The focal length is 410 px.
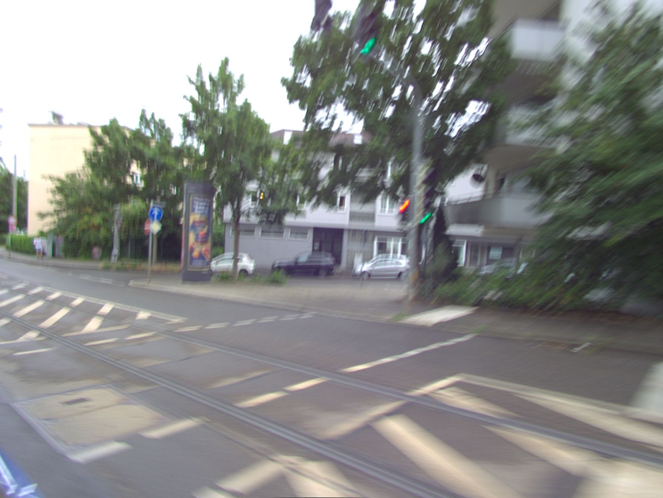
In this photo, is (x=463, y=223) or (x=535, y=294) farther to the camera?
(x=463, y=223)

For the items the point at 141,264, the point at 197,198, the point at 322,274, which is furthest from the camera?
the point at 141,264

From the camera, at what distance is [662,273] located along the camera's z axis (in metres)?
8.72

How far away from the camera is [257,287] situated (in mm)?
20065

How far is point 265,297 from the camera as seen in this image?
49.2 feet

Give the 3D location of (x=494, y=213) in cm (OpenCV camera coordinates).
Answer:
(568, -119, 1451)

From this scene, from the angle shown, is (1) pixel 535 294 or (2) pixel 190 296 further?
(2) pixel 190 296

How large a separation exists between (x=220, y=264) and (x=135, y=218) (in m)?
10.0

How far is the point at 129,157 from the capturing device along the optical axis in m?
27.1

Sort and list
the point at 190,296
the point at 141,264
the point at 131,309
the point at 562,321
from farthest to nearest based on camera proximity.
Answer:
the point at 141,264 → the point at 190,296 → the point at 131,309 → the point at 562,321

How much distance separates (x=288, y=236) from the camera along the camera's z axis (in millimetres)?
34098

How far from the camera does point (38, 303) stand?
12592 mm

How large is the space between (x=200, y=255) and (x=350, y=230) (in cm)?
1684

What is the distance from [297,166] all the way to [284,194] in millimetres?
6439

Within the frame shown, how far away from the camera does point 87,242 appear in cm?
3285

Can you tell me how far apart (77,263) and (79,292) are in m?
18.8

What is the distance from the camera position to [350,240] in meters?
34.8

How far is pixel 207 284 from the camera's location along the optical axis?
66.2 ft

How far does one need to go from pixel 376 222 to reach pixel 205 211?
17473 millimetres

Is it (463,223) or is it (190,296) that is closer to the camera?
(190,296)

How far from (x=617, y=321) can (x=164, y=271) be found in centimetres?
2627

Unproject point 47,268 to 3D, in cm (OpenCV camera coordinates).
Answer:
(-2072, 135, 2969)

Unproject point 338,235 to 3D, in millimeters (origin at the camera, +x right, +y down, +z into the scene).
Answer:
(616, -1146, 35847)
